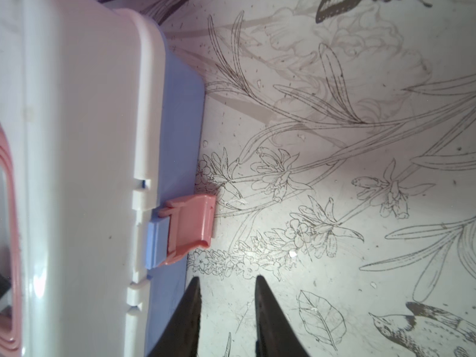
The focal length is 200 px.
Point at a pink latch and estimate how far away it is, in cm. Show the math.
Position in the image: (188, 210)
Opposite edges: (185, 196), (191, 250)
Size in pixels = sqrt((191 - 185)^2 + (250 - 196)^2) = 54 px
Physical size: about 4.4 cm
Distance = focal length * physical size / size in pixels = 200 * 4.4 / 54 = 16.3 cm
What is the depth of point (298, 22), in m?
0.155
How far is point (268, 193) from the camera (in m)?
0.176
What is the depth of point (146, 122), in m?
0.107
